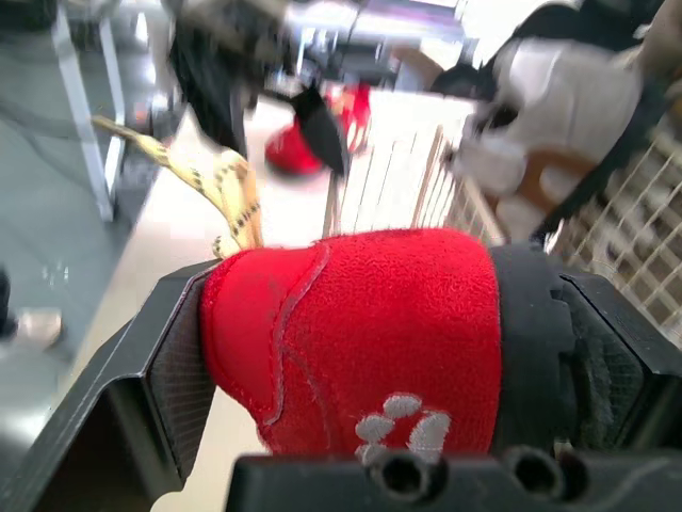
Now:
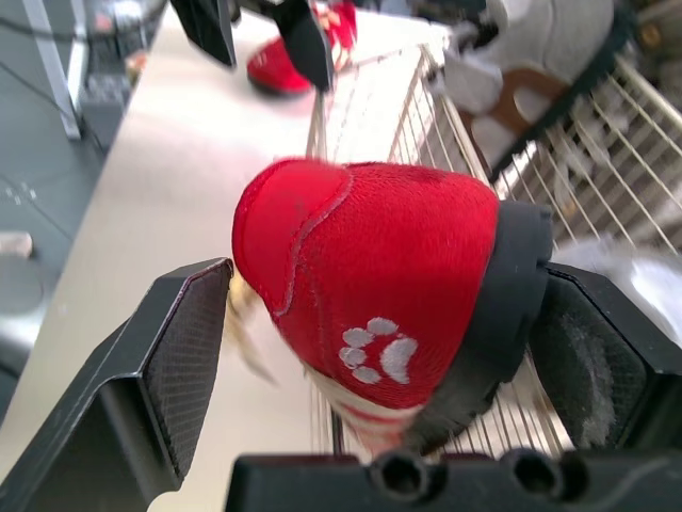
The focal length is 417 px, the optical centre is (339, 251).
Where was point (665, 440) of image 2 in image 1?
on the gripper
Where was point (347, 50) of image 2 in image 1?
[363, 131]
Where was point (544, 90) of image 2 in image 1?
[571, 168]
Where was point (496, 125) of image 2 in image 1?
[523, 204]
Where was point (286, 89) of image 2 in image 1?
[303, 169]
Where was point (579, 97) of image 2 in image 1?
[612, 174]
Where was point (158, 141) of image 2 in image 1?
[176, 228]
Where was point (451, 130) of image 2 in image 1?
[473, 213]
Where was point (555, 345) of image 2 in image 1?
on the gripper
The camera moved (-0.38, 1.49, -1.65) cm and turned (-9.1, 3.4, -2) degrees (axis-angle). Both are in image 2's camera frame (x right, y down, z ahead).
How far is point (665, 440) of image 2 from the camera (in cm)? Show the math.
Match in image 1: it moves with the camera, so can't triangulate
Depth by eye: about 6.2 cm
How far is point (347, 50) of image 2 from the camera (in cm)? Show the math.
Match in image 1: (363, 131)
Lens distortion: small
Corrected for the turn = (363, 131) rotated by (9.1, -3.4, 2) degrees = (345, 56)
Shift in y = 56 - 50 = 6 px, too small to triangulate
Depth by eye: about 48.0 cm
